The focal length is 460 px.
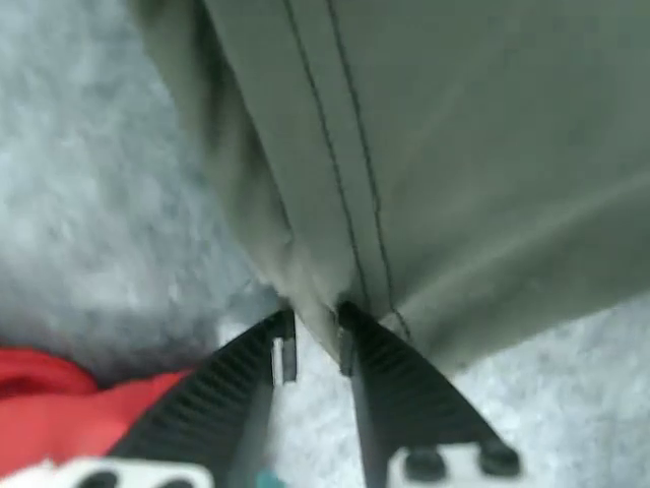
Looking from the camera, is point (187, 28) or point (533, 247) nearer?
point (187, 28)

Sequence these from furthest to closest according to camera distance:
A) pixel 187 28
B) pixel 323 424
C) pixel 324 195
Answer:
pixel 323 424 → pixel 324 195 → pixel 187 28

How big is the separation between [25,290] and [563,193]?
125 mm

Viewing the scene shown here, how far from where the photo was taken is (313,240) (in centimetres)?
10.8

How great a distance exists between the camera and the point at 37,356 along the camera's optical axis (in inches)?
4.11

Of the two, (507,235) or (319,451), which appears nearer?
(507,235)

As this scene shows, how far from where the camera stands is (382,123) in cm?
9.7

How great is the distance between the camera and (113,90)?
0.268 ft

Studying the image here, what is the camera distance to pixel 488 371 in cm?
15.0

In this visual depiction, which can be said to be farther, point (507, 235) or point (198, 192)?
point (507, 235)

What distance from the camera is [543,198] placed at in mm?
112

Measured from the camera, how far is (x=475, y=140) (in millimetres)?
102

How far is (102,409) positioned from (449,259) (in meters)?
0.085

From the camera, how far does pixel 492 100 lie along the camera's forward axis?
9.8 centimetres

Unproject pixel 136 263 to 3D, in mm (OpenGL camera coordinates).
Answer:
(-41, -4, -101)

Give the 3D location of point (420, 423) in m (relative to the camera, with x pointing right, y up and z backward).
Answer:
(0.019, -0.034, -0.087)

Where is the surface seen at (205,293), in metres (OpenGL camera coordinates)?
(-0.028, -0.012, -0.110)

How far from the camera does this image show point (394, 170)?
0.103m

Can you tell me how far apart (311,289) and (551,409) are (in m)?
0.116

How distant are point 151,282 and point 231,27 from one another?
0.057 metres

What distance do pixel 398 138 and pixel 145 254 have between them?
6.1cm

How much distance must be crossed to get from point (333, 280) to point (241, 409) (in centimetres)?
3.7

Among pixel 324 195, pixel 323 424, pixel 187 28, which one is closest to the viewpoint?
pixel 187 28
